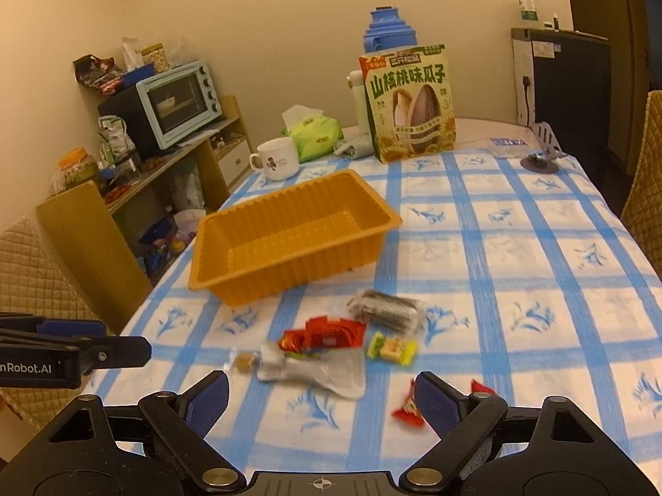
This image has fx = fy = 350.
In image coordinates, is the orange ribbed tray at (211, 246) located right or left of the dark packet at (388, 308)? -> left
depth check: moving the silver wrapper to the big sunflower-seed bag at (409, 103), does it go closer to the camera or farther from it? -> farther
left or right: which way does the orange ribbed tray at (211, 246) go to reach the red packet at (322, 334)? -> right
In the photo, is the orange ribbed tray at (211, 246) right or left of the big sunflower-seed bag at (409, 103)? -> left
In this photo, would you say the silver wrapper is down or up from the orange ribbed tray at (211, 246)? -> down
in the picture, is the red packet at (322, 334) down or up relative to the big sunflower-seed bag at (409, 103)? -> down
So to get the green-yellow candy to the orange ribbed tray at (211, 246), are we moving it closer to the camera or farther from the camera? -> farther
